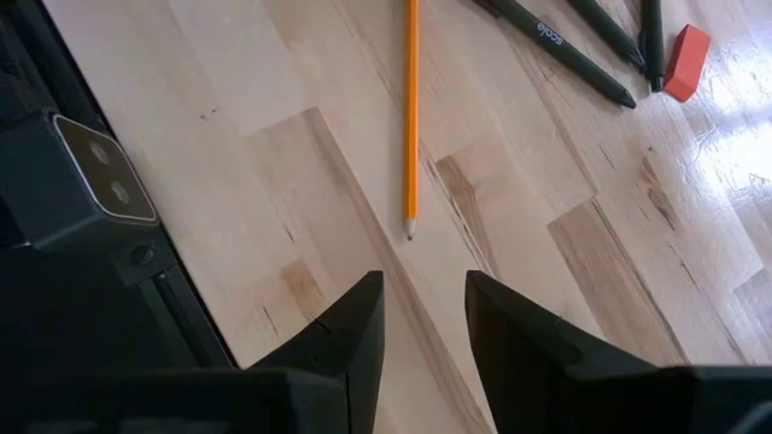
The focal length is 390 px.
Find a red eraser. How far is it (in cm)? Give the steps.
Location: (692, 42)
Edges: (676, 98), (697, 28)
Apparent span = √((697 - 676)² + (98 - 28)²) = 73 px
Physical span ≈ 5.0 cm
Distance from the camera = focal length × physical span / apparent span = 390 × 5.0 / 73 = 26.7 cm
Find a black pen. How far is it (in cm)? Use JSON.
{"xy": [550, 41], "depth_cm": 23.3}
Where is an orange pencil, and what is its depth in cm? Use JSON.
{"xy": [411, 74], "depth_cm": 21.7}
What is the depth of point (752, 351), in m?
0.255
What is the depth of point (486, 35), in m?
0.235
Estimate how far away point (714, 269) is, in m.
0.257
